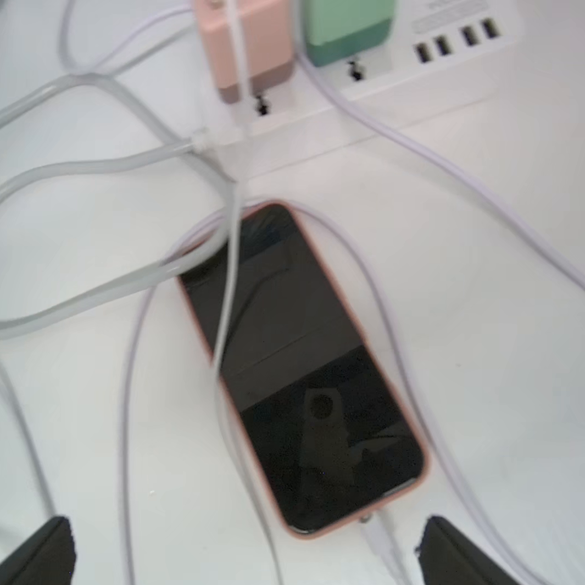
Q: where's the white power strip at pixel x=438, y=51 from the tool tip, lateral vertical and depth
Give it in cm.
A: 9.6 cm to the right / 12.0 cm up / 16.3 cm forward
Q: What's the approach distance from the fingertips to the pink case at pixel x=302, y=370, in cm?
A: 9.1 cm
Q: Would you say the pink case at pixel x=302, y=370 is left or right of the gripper?
A: right
